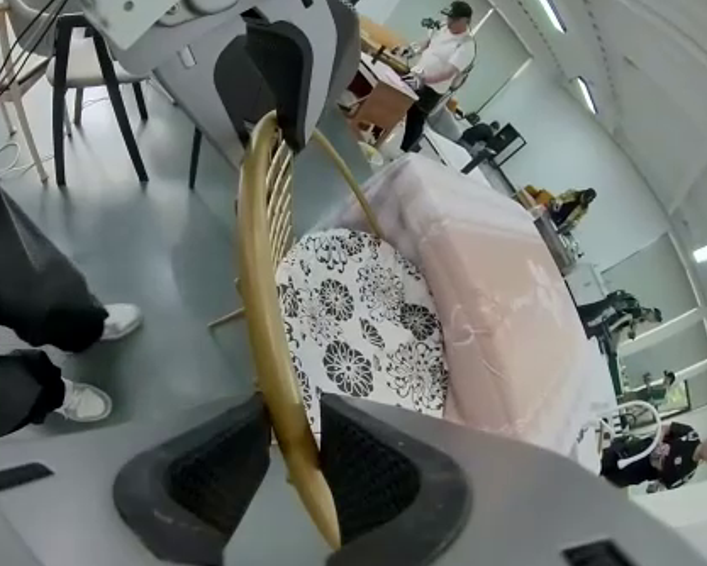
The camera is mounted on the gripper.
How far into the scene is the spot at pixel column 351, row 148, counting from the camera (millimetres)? It's about 1759 mm away.
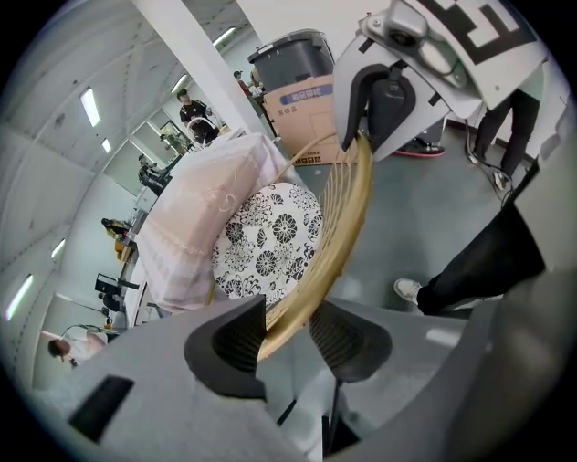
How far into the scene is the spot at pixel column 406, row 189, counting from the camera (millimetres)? It's about 776 mm away.
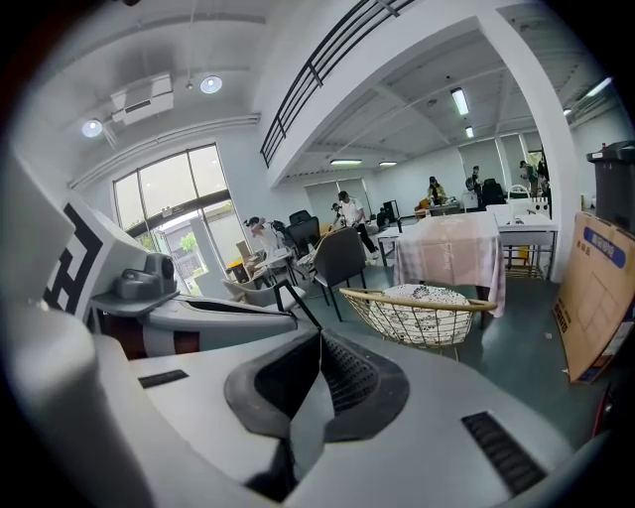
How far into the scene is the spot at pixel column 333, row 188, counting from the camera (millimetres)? It's about 5327 mm away.
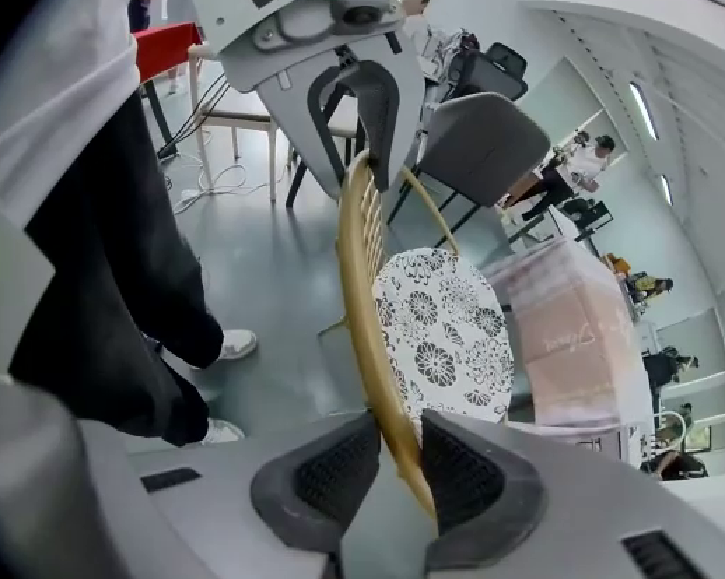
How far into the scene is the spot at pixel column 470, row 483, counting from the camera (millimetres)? It's about 51 mm away.
